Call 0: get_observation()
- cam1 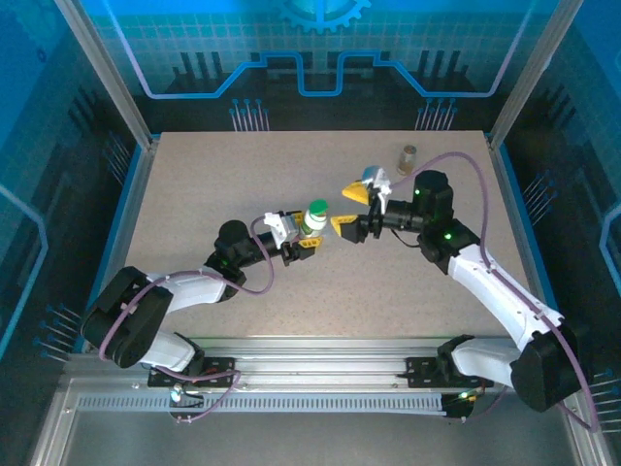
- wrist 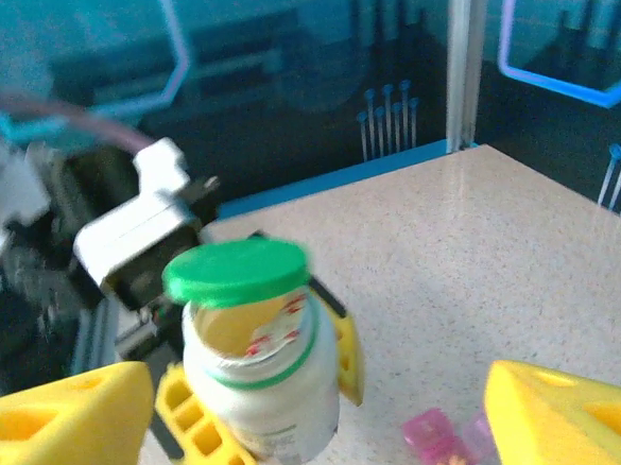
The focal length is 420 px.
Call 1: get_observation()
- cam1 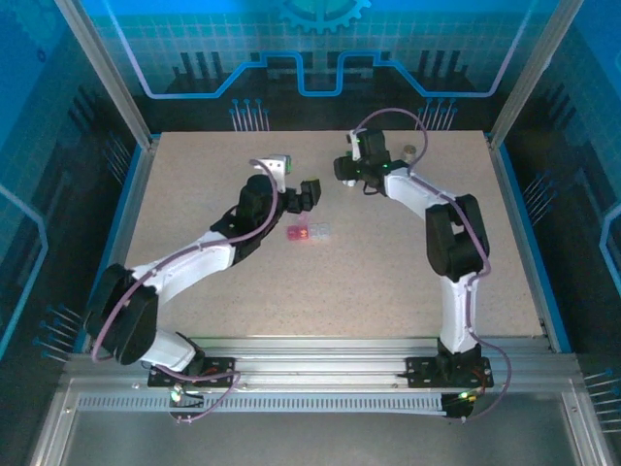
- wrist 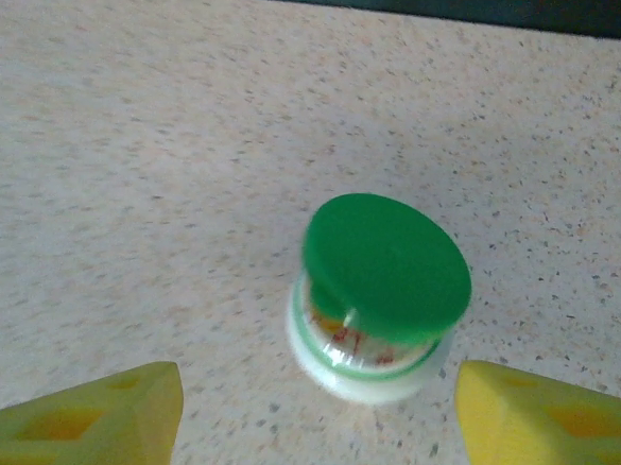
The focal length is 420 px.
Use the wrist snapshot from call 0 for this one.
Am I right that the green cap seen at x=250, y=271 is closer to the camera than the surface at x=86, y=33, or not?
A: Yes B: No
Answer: A
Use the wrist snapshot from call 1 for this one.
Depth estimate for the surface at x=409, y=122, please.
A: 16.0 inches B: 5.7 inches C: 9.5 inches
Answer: C
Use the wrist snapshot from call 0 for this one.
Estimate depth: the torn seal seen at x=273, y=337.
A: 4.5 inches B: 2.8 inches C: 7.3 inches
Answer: A
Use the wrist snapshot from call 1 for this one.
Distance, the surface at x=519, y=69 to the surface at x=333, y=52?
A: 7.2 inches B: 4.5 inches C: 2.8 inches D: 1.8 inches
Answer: B
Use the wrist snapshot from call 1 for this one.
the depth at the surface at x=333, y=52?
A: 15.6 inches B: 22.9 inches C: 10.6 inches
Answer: C
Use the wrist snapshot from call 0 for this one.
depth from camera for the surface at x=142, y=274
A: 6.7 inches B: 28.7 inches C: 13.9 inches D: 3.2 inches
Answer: A
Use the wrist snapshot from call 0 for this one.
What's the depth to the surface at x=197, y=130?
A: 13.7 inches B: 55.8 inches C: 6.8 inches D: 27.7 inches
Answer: D
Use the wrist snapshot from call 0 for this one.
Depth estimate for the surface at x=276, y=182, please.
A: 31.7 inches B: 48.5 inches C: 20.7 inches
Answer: A
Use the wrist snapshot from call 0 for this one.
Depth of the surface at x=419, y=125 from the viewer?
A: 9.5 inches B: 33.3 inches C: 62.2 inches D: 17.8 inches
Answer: B
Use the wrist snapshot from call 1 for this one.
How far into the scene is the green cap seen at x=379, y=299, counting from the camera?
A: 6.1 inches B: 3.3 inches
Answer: B
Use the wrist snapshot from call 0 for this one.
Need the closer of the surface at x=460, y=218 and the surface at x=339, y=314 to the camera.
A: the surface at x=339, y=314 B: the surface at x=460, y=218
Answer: A
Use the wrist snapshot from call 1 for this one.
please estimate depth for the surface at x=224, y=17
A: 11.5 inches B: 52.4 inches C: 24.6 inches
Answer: A
